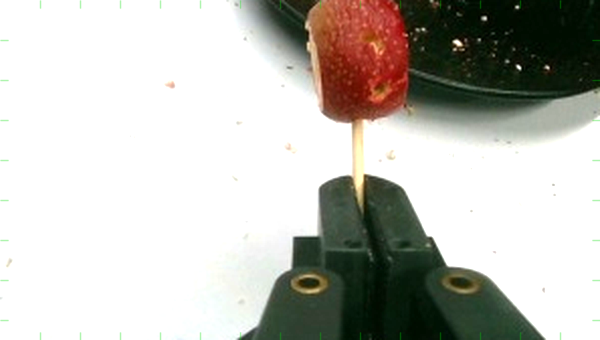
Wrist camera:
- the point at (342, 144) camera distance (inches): 7
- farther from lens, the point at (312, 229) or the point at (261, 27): point at (261, 27)
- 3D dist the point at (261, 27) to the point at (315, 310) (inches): 7
